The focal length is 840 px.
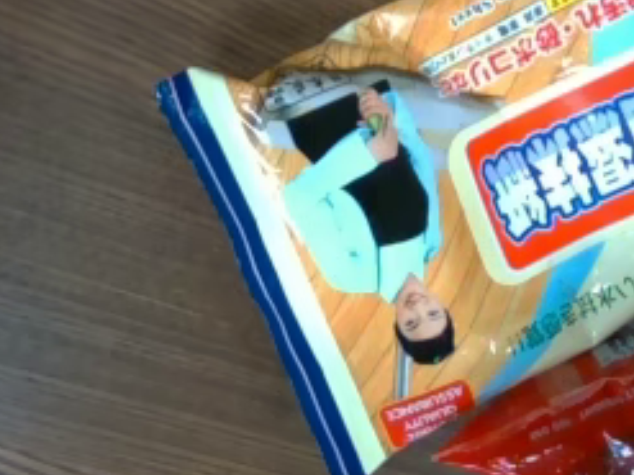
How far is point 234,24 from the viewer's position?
26.0cm

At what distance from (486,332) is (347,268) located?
0.05 m

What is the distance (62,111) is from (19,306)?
0.210 feet

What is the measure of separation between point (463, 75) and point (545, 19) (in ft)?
0.09

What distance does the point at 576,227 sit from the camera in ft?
0.81

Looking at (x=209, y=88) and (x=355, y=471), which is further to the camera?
(x=355, y=471)

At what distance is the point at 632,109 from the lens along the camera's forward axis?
240 mm

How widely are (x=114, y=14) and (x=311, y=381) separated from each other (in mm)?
126

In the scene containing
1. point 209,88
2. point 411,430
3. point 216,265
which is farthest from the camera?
point 216,265

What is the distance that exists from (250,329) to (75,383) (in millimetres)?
60

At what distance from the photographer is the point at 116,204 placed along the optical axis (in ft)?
0.88

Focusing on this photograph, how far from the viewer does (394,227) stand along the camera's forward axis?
0.24 m

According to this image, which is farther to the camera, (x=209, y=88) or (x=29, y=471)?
(x=29, y=471)

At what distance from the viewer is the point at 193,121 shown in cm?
23.2

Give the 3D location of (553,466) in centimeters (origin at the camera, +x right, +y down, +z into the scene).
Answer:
(6.9, 6.7, 23.7)

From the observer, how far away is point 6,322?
0.27m

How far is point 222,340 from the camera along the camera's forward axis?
0.28 m

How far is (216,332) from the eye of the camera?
27.9cm

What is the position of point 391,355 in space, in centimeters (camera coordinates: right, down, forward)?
(2.2, 3.5, 24.5)

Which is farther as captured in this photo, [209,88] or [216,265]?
[216,265]

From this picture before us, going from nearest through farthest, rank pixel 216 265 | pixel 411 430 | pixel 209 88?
pixel 209 88 → pixel 411 430 → pixel 216 265

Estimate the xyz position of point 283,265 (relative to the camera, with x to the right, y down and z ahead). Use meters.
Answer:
(-0.009, 0.008, 0.240)

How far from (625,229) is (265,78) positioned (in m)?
0.12
